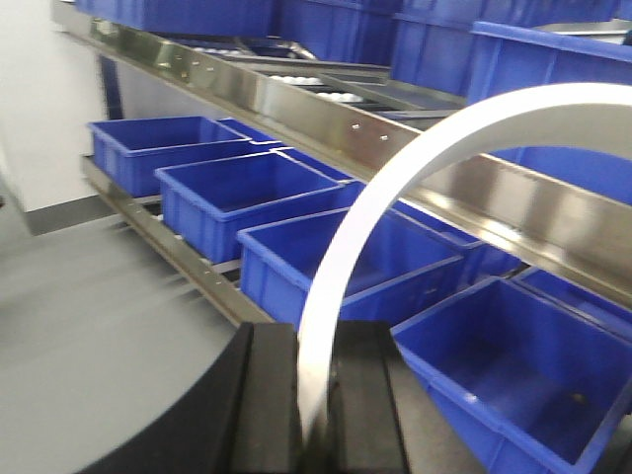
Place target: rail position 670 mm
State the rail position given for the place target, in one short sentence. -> The place target is at rail position 670 mm.
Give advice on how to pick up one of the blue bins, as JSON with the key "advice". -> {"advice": "Grip it by the rim or sides and keep it level so that anything inside doesn't spill."}
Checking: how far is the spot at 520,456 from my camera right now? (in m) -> 0.73
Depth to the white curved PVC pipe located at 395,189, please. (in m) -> 0.12
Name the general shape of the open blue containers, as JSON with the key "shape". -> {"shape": "rectangular"}
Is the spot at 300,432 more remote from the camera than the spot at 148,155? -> No.
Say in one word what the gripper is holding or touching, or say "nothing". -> Tube
